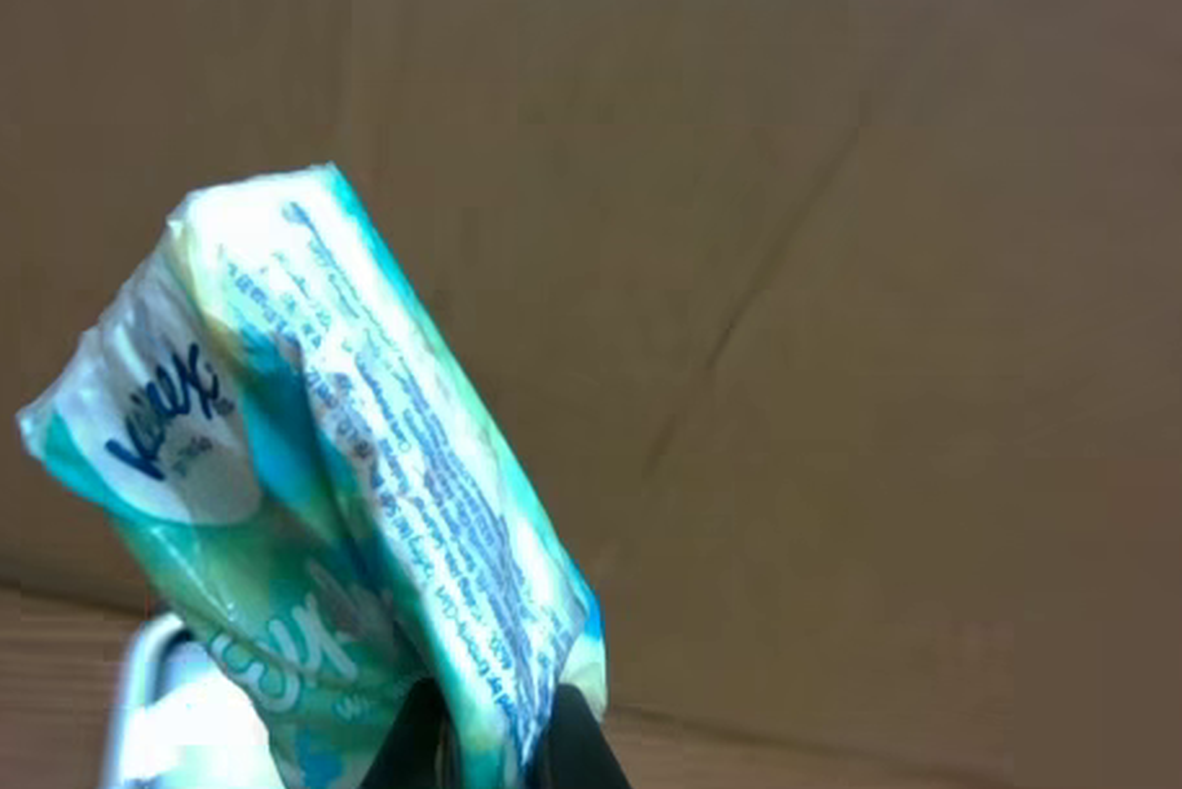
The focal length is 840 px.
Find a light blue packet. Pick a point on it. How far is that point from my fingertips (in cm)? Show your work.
Where the fingertips would meet: pixel (507, 729), depth ≈ 9.5 cm
Light blue packet: pixel (262, 415), depth ≈ 8.4 cm
Forward = object depth - fingertip depth = 8.4 - 9.5 = -1.1 cm
Right of the fingertips ≈ -2.5 cm
Down from the fingertips ≈ -3.5 cm
Straight-line distance = √(forward² + right² + down²) = √((-1.1)² + (-2.5)² + (-3.5)²) = 4.4 cm
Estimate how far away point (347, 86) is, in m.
0.233
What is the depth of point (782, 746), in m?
0.459
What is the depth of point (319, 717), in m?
0.101
